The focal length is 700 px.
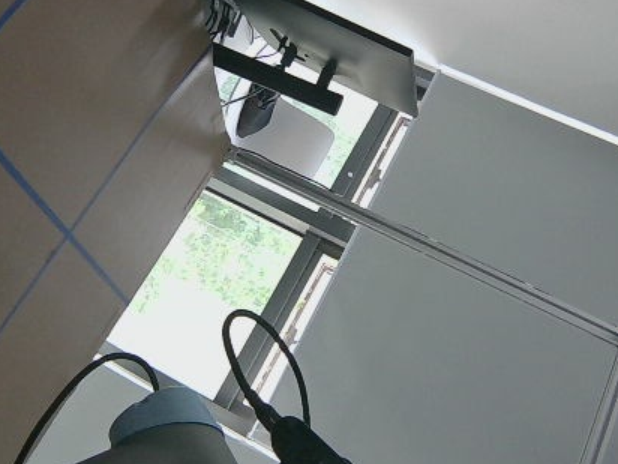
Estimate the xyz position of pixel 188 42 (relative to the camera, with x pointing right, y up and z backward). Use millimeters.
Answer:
(-193, 302, -1095)

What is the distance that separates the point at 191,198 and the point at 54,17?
2.307 feet

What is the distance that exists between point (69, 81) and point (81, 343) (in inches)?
23.12

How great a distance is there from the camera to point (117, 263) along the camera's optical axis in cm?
125.6

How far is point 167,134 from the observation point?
1180 millimetres

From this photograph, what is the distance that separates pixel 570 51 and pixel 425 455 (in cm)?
154.0

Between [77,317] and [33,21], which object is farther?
[77,317]

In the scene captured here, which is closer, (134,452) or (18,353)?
(134,452)

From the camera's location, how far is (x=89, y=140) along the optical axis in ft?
3.144

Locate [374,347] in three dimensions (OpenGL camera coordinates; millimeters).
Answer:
(231, -409, -2509)

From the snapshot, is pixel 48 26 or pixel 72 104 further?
pixel 72 104

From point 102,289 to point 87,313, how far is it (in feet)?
0.157

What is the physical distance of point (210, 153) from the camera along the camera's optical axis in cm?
143.4

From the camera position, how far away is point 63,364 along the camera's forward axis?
124.2 cm

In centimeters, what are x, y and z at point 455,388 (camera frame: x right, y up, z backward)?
(50.5, -53.8, -245.4)

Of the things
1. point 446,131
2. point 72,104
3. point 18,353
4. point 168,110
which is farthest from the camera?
point 446,131

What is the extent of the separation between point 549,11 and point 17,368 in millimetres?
2126

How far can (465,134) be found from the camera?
2.695 m

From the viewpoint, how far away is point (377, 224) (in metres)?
1.464

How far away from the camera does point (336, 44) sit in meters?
1.077

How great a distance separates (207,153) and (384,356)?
1.325 metres

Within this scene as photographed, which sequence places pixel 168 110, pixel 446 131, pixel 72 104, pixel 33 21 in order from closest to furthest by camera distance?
pixel 33 21, pixel 72 104, pixel 168 110, pixel 446 131

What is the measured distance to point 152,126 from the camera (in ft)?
3.672
